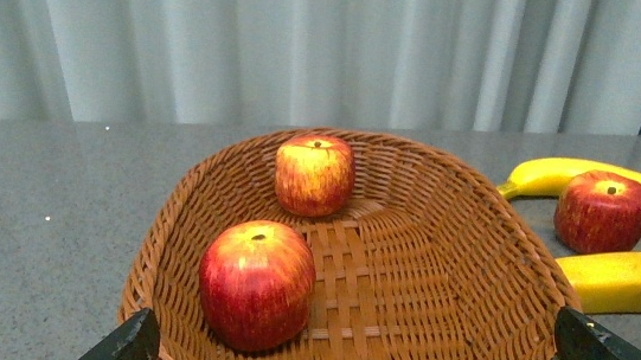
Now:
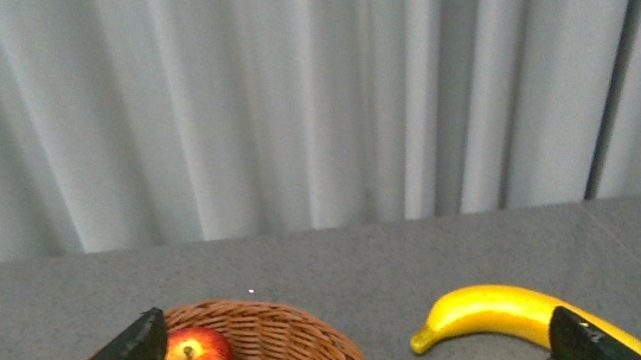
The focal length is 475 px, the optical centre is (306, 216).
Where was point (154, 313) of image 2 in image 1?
on the gripper
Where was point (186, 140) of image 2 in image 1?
[294, 22]
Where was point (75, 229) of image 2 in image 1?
[172, 101]
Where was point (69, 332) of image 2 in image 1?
[176, 166]
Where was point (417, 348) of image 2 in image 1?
[500, 196]
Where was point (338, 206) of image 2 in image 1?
[415, 109]
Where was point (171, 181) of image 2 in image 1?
[268, 66]
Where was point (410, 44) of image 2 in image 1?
out of view
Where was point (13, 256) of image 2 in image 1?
[111, 120]
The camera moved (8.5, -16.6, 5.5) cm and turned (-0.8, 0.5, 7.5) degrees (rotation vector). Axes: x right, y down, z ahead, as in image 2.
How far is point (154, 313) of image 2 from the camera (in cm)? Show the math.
Match in image 1: it moves with the camera, so can't triangulate
Depth by eye ≈ 9.6 cm
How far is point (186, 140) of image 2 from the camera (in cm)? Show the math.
Match in image 1: (294, 22)
Lens distortion: small
With the camera's turn undone = (294, 22) rotated by (0.8, -0.5, -7.5) degrees = (264, 18)
Disparity in y = 18 - 140 = -122 px
Pixels from centre = 18 - 216 = -198 px
Depth = (focal length * move down - pixels from centre * move ahead) / disparity = (475 * (-16.6) - (-198) * 5.5) / (-122) = (-7885 - (-1089)) / (-122) = -6796 / (-122) = 55.7 cm
